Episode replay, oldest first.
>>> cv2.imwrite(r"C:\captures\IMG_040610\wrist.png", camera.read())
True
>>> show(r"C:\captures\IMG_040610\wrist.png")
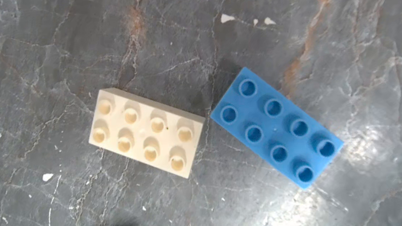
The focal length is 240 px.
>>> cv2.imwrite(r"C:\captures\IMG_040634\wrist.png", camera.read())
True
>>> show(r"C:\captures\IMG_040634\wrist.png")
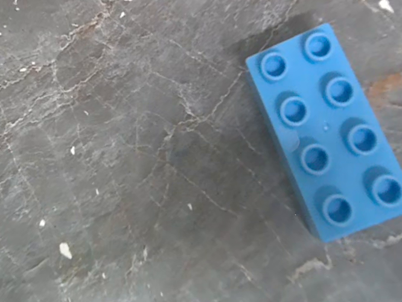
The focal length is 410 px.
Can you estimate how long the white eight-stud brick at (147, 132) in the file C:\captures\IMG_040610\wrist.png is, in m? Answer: about 0.063 m
